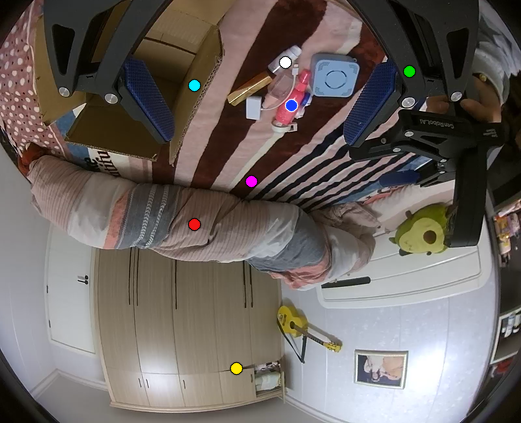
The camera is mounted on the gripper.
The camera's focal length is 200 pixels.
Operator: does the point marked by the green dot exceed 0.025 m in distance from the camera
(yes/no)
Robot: Yes.
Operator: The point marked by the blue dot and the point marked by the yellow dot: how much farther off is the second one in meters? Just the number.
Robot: 1.326
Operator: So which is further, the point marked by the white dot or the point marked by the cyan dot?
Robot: point marked by the white dot
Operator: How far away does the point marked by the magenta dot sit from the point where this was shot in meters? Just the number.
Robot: 0.677
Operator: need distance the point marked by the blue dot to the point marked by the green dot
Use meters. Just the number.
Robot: 0.317
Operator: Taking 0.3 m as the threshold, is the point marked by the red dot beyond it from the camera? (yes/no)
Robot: Yes.
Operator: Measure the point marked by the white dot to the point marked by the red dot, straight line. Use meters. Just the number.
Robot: 0.506
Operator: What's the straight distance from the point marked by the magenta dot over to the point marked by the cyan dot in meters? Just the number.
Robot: 0.511
